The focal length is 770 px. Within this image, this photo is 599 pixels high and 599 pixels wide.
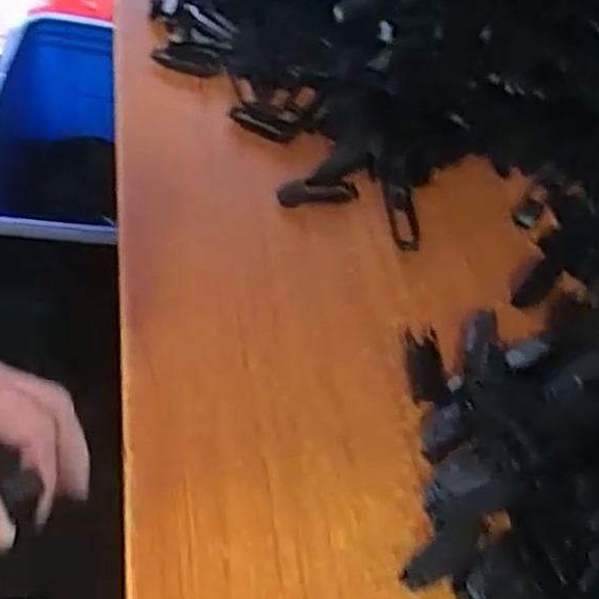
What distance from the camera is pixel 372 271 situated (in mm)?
491

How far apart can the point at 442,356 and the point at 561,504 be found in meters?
0.106

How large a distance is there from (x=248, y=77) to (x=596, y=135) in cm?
26.6

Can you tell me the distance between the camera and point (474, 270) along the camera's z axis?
0.508 meters

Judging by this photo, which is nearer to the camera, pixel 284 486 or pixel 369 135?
pixel 284 486

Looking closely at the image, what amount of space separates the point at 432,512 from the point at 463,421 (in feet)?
0.187

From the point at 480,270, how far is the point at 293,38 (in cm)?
24.5

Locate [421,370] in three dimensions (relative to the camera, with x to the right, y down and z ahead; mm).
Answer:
(72, 41, 454)

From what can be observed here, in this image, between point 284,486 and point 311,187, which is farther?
point 311,187

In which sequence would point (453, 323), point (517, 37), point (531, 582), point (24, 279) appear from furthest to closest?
point (24, 279) > point (517, 37) > point (453, 323) > point (531, 582)

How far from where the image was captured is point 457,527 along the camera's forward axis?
15.47 inches

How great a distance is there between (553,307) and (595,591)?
194 mm

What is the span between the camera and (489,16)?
60.0 centimetres

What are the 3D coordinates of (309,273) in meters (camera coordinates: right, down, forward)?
(0.007, -0.017, 0.493)

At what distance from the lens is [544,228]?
54.3cm

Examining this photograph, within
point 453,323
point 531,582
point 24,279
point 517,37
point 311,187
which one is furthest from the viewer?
point 24,279

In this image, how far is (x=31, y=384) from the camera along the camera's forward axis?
0.362m

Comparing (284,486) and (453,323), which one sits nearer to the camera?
(284,486)

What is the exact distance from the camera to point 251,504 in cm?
40.0

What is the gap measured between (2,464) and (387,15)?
447mm

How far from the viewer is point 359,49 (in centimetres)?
59.9

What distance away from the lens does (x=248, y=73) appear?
0.594 metres

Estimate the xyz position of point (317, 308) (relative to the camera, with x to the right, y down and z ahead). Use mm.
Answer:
(11, 6, 472)
